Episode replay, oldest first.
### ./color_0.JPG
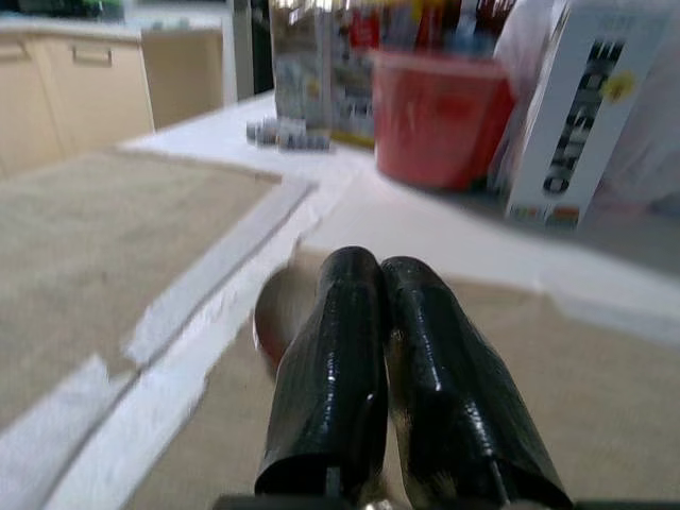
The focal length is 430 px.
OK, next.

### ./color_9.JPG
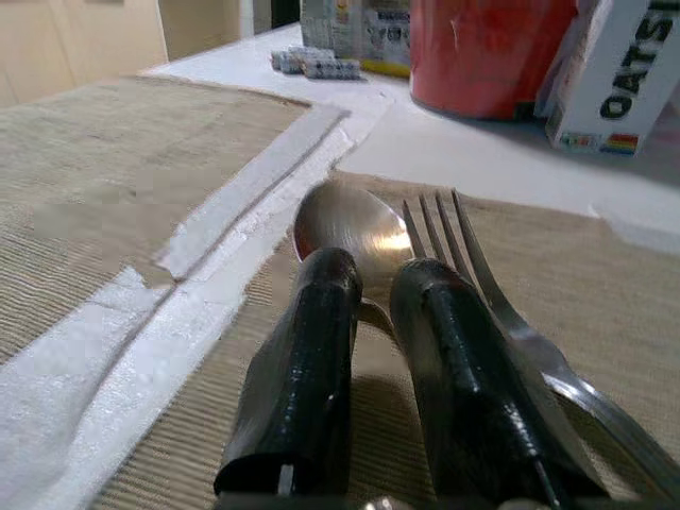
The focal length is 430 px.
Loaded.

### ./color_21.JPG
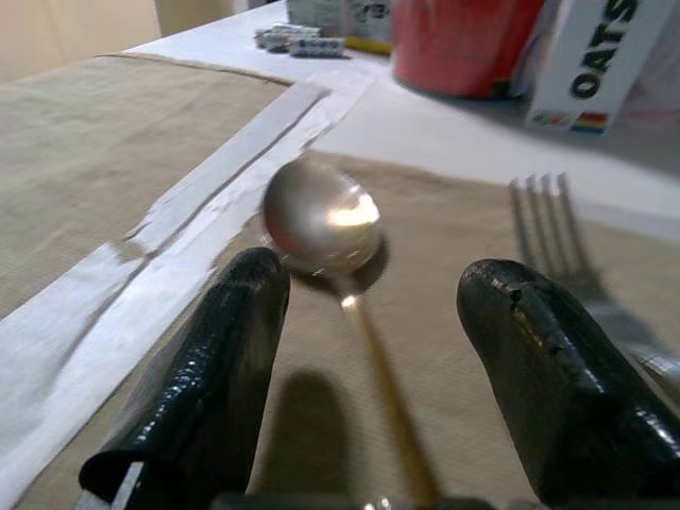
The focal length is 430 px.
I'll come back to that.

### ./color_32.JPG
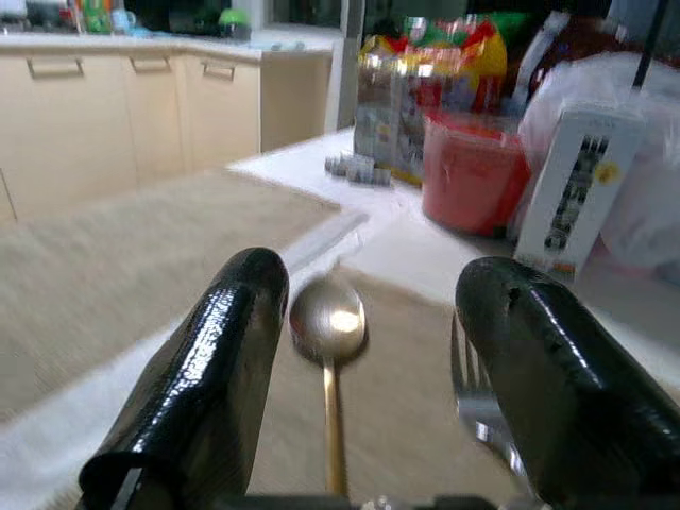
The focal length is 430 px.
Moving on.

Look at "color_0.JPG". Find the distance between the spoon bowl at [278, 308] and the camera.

17.2cm

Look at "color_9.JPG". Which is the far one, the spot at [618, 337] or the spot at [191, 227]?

the spot at [191, 227]

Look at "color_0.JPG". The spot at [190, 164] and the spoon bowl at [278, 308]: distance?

20.1cm

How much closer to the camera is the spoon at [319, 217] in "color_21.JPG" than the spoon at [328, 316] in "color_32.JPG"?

8.2cm

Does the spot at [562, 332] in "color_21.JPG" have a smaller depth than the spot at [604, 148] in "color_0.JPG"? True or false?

true

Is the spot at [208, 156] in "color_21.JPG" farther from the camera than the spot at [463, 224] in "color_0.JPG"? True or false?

false

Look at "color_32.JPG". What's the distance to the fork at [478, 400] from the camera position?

19.5cm

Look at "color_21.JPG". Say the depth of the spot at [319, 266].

14.1cm

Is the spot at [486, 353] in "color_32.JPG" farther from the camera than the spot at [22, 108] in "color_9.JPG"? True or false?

false

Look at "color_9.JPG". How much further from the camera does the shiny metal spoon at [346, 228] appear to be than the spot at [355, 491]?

7.8cm

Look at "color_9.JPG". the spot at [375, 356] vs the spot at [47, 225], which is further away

the spot at [47, 225]

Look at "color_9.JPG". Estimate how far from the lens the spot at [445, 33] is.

26.2cm

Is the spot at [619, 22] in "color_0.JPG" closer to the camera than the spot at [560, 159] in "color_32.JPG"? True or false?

true

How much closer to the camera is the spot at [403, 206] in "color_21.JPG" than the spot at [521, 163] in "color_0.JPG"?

7.3cm

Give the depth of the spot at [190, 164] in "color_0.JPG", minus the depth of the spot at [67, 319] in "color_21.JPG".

20.8cm

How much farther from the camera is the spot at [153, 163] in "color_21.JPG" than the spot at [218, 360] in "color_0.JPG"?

4.6cm

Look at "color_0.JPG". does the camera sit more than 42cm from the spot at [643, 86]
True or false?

false

